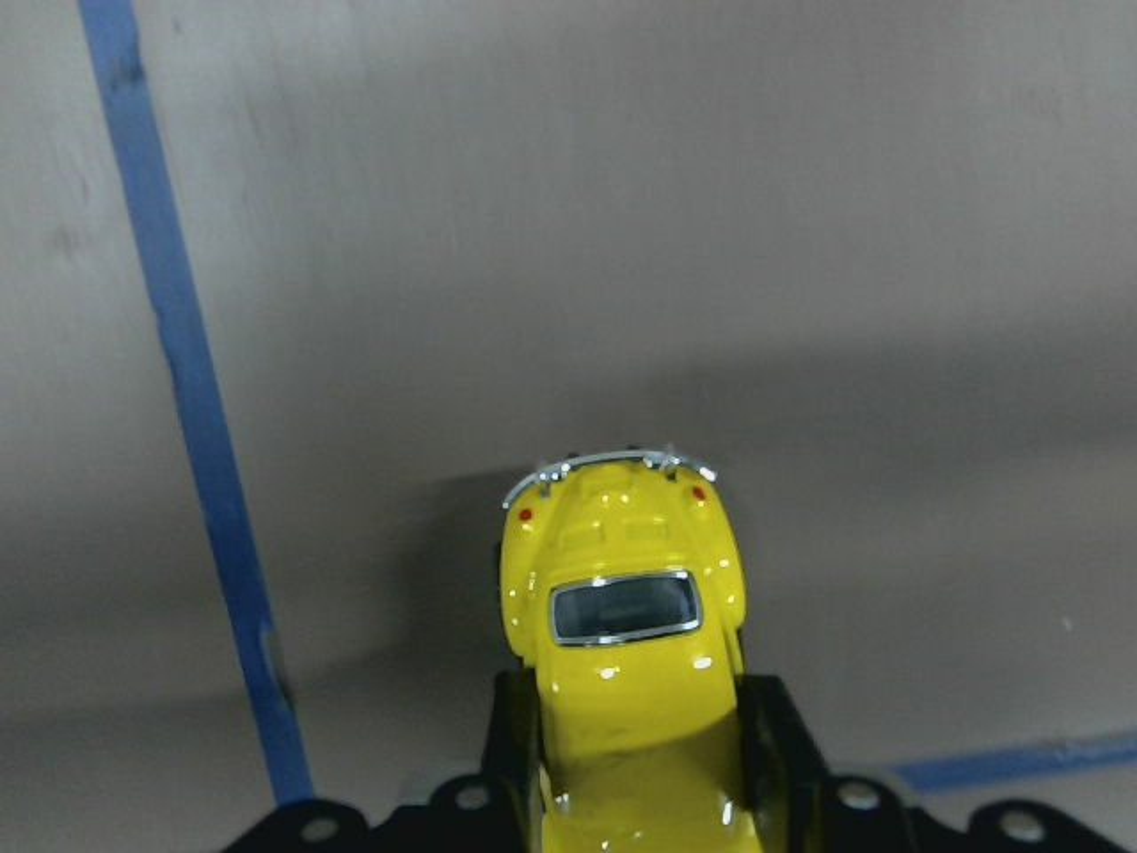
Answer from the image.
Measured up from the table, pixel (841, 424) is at 0.0 centimeters.
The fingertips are 4.6 centimeters off the table.
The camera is 18.6 centimeters above the table.
